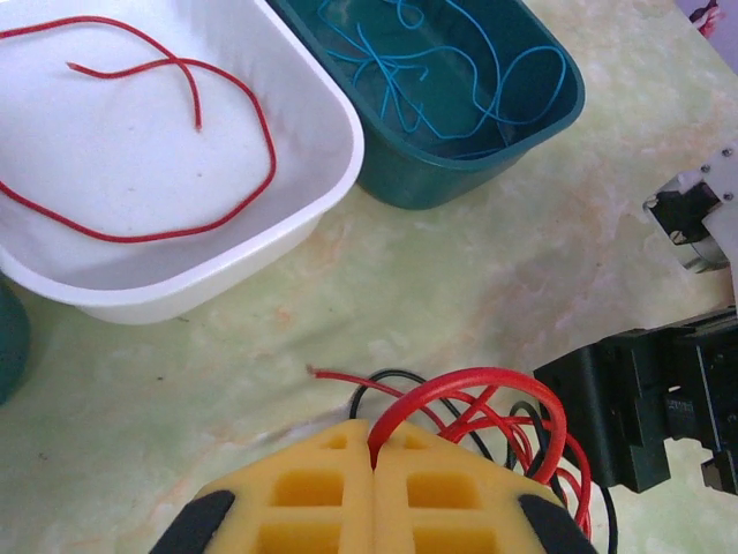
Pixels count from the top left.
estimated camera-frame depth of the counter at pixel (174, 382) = 8.4 inches.
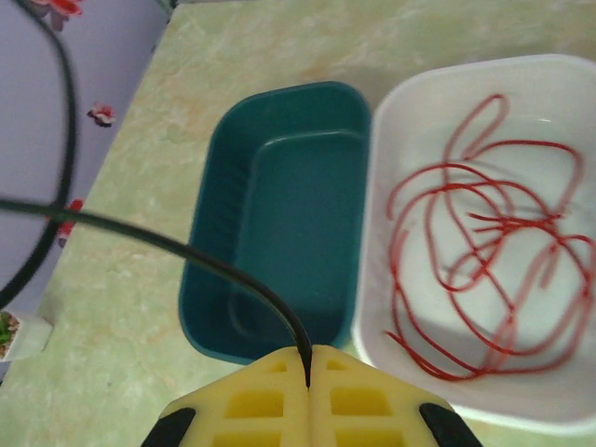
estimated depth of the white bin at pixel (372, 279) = 11.1 inches.
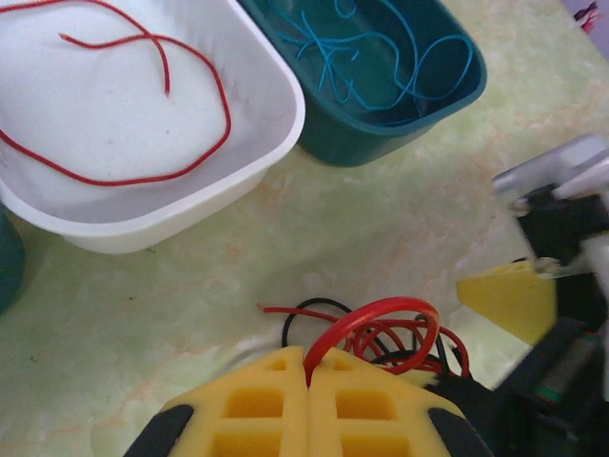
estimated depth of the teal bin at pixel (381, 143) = 9.7 inches.
